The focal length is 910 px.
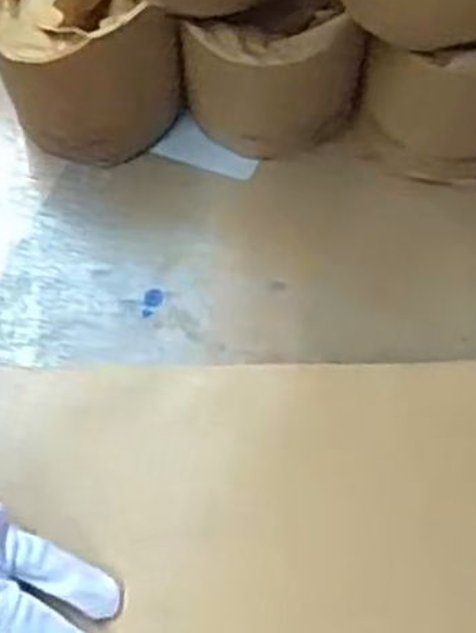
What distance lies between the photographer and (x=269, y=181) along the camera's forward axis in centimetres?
52.9

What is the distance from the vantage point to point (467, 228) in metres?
0.519

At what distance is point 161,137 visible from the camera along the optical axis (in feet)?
1.734

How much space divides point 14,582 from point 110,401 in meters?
0.099

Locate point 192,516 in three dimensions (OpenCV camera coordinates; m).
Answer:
(-0.022, 0.092, 0.433)

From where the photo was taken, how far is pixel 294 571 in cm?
42.3

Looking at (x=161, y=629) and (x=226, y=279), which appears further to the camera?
(x=226, y=279)

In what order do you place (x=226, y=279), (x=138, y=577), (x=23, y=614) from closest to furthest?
(x=23, y=614)
(x=138, y=577)
(x=226, y=279)

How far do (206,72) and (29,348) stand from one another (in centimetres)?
17.3

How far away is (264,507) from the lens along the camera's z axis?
43.3 cm

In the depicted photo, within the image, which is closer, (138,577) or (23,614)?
(23,614)

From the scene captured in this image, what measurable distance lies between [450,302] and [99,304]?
193 millimetres

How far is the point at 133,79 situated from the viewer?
51.1cm

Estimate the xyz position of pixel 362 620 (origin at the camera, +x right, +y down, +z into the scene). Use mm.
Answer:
(54, 132, 413)

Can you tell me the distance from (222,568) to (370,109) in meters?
0.245

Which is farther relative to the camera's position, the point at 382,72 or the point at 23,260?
the point at 23,260

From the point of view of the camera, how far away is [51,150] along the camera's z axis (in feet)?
1.748

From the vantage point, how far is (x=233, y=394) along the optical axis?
449mm

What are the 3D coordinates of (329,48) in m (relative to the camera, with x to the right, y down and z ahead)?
(0.045, -0.132, 0.442)

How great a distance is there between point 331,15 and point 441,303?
17.1cm

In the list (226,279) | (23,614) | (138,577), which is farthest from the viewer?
(226,279)

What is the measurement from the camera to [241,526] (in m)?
0.431

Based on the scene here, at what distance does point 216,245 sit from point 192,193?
3.7 centimetres
